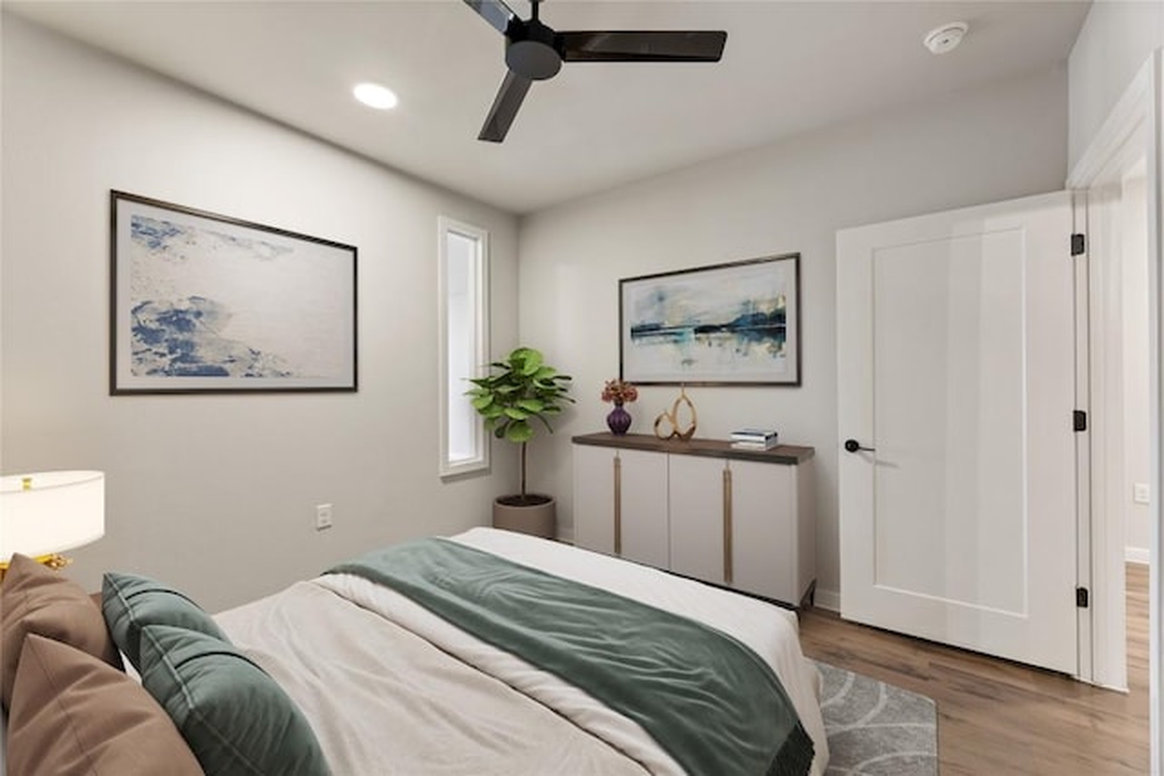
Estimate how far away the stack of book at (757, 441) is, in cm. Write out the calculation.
Opposite edges: (730, 438), (778, 440)
True size ≈ 27.5 cm
Apparent size = √((778 - 730)² + (440 - 438)²) = 48 px
Focal length ≈ 510 px
Distance = focal length · true size / apparent size = 510 · 27.5 / 48 = 292.2 cm
